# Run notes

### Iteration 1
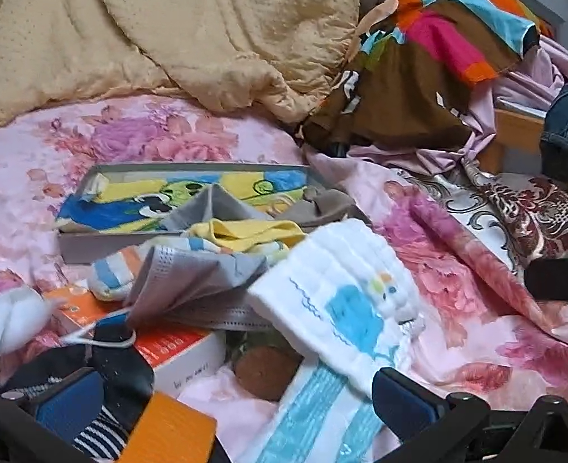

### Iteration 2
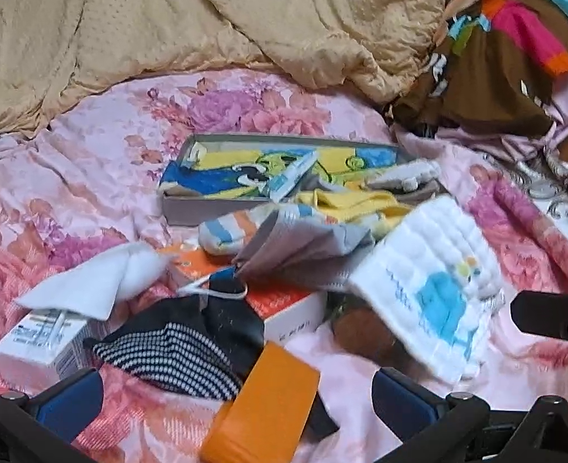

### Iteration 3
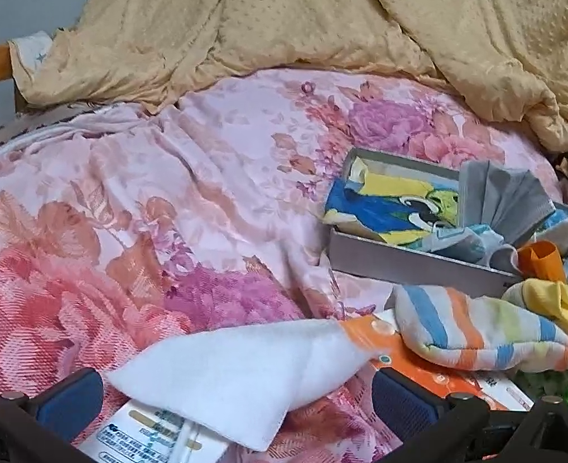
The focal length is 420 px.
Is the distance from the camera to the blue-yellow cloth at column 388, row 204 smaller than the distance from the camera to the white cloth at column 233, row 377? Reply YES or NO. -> NO
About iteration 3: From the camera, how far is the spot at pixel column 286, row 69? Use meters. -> 0.650 metres
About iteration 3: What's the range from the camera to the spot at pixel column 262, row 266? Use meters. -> 0.330 metres
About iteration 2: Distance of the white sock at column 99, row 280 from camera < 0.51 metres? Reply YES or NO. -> YES
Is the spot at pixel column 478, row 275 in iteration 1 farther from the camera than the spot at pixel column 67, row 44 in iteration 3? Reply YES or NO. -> NO
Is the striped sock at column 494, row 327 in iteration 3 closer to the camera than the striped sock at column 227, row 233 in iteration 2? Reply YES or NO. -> YES
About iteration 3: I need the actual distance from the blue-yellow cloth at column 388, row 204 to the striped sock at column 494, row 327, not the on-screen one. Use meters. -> 0.304 metres
